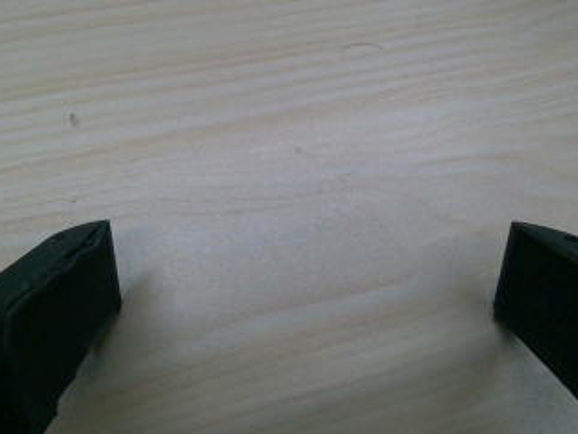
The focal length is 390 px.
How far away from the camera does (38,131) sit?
0.384ft

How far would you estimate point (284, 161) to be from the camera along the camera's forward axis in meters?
0.114

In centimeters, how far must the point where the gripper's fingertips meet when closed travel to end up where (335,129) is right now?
3.6

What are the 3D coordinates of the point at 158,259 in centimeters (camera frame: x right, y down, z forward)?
(-3.4, 1.1, 10.0)

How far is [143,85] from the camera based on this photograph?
126mm

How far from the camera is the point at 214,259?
101 millimetres

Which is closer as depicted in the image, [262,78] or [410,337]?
[410,337]

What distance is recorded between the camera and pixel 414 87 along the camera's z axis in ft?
0.420

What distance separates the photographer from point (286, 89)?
0.126m

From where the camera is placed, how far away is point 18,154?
11.3 cm

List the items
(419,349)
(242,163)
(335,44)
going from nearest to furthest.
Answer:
(419,349), (242,163), (335,44)

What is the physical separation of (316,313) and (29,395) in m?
0.060

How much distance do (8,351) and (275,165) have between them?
77 millimetres

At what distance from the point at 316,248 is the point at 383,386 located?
0.117 feet

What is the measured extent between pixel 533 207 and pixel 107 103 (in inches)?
5.11

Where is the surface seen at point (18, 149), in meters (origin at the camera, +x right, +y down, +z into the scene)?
(-0.081, -0.020, 0.114)

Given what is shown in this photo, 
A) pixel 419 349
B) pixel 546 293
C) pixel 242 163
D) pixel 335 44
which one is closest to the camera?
pixel 546 293

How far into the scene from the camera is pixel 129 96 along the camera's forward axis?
4.87 inches

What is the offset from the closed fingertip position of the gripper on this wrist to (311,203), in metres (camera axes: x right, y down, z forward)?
(0.002, -0.011, -0.005)

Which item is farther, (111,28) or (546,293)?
(111,28)

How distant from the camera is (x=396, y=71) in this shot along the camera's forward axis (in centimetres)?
13.1

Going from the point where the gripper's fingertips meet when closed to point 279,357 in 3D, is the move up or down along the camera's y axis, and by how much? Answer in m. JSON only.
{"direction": "down", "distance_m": 0.025}

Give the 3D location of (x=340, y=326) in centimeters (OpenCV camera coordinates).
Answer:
(1.2, 2.6, 9.4)

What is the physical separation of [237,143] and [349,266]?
1.92 inches

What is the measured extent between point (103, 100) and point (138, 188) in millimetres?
37

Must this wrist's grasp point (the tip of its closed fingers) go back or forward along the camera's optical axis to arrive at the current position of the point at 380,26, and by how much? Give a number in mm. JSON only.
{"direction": "forward", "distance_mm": 27}
